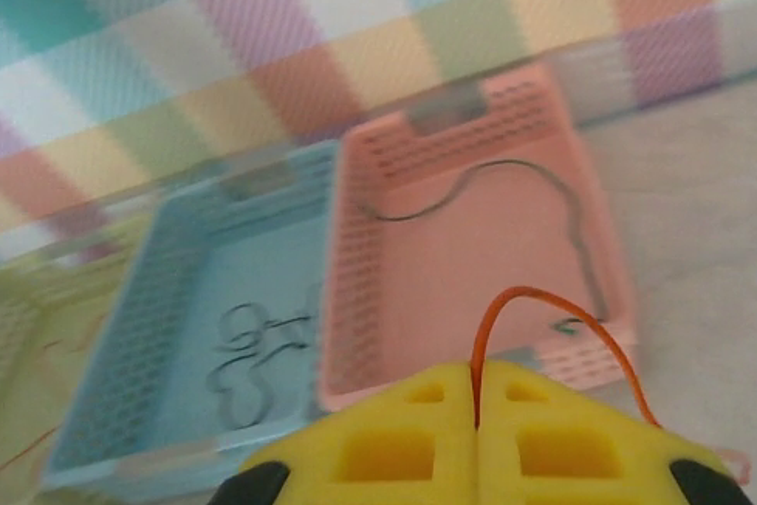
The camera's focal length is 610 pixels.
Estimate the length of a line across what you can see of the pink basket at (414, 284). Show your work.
Physical span ~ 21.8 cm
Edge pixels: (333, 258), (604, 201)
Span in the image = sqrt((604 - 333)**2 + (258 - 201)**2) = 277 px
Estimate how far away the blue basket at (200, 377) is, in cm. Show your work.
Physical span ~ 31.5 cm
Edge pixels: (156, 498), (308, 147)
Span in the image = sqrt((308 - 156)**2 + (498 - 147)**2) = 382 px
Depth = focal length * physical span / span in the image = 610 * 31.5 / 382 = 50.3 cm
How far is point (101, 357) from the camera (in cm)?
49.4
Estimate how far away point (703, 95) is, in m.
0.60
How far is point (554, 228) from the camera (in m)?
0.53
